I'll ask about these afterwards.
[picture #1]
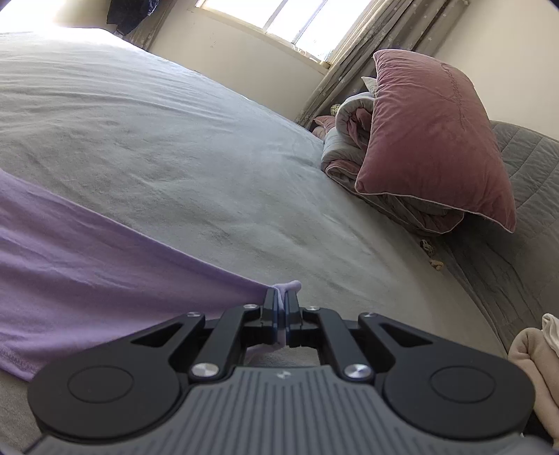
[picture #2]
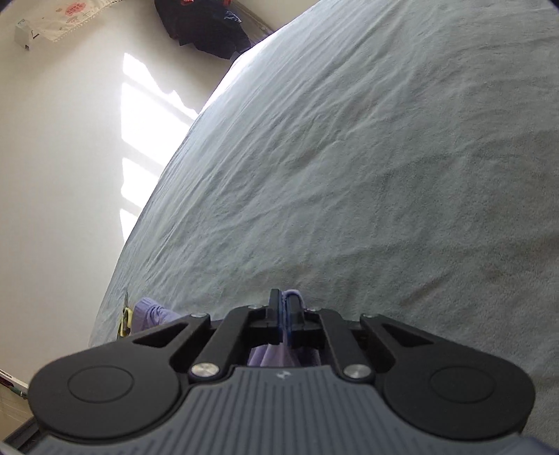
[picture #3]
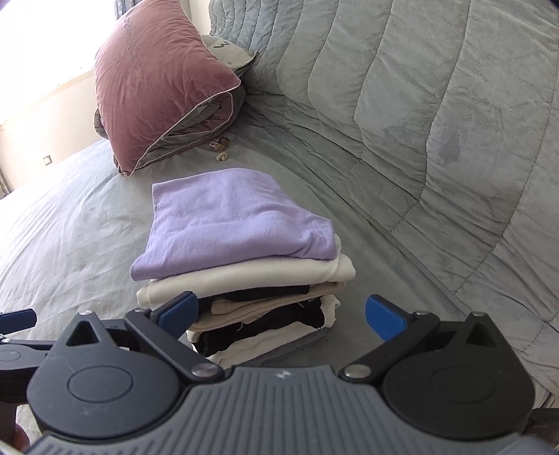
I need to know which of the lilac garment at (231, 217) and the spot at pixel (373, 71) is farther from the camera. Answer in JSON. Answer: {"answer": "spot at pixel (373, 71)"}
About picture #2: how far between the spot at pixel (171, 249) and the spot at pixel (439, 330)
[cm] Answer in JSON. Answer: {"answer_cm": 44.5}
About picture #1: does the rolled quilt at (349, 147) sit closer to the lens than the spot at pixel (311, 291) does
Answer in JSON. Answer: {"answer": false}
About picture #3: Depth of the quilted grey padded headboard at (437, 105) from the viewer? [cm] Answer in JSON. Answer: {"answer_cm": 25.9}
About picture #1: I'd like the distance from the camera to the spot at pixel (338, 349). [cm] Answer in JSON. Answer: {"answer_cm": 6.5}
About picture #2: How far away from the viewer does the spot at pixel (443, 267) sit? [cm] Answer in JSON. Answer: {"answer_cm": 10.3}
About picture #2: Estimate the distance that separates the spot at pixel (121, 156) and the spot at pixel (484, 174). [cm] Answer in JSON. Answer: {"answer_cm": 175.7}
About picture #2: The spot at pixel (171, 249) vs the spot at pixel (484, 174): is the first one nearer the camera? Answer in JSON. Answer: {"answer": false}
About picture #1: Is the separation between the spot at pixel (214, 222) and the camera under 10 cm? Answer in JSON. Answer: {"answer": false}
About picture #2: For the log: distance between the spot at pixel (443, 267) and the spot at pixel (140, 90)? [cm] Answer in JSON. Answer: {"answer_cm": 204.8}
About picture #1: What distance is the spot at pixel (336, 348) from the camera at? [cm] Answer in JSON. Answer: {"answer_cm": 6.6}
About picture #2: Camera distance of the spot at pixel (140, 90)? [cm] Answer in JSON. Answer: {"answer_cm": 147.8}
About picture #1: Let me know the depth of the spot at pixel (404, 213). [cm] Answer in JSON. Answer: {"answer_cm": 70.0}
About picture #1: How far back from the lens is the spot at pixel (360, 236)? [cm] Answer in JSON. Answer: {"answer_cm": 43.4}
